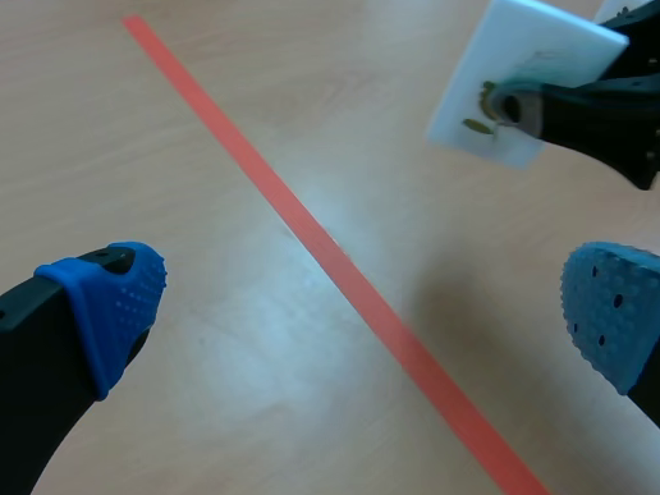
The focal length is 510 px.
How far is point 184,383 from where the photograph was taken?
277 millimetres

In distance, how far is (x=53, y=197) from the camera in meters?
0.340

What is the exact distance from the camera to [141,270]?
100 mm

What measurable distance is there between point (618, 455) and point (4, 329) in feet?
1.004

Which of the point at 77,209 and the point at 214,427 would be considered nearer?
the point at 214,427

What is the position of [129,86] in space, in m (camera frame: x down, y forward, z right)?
(-0.133, 0.410, -0.165)

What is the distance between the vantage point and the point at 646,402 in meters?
0.092

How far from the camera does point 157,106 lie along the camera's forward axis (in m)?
0.399

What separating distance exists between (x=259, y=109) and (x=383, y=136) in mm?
103

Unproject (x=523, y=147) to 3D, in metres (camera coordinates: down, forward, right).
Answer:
(-0.053, 0.264, 0.102)

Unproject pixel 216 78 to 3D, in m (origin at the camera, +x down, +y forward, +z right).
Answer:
(-0.143, 0.423, -0.096)

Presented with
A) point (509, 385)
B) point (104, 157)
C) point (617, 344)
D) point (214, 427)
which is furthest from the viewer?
point (104, 157)

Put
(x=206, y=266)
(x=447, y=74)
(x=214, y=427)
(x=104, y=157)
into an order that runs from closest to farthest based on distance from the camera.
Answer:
1. (x=214, y=427)
2. (x=206, y=266)
3. (x=104, y=157)
4. (x=447, y=74)

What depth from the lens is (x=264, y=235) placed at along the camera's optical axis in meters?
0.337

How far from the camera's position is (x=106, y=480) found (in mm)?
246

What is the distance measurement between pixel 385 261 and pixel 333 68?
0.204 metres

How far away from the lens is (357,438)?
26.9 cm

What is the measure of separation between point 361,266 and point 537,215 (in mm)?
140

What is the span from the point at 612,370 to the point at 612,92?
0.157m

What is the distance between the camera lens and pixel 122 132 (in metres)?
0.380

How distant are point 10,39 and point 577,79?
457 millimetres

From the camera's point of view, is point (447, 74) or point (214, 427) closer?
point (214, 427)

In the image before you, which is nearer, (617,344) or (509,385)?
(617,344)
